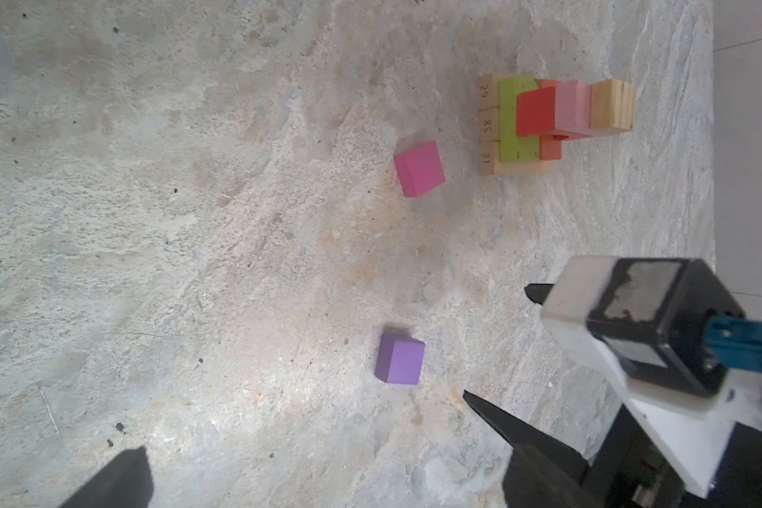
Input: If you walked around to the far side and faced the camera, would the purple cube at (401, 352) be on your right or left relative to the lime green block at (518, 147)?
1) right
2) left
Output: 1) right
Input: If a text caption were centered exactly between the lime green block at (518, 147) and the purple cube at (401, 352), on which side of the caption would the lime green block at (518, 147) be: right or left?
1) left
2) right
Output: 2) right
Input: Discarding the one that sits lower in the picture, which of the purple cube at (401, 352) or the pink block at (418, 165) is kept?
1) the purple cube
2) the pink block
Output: 2) the pink block
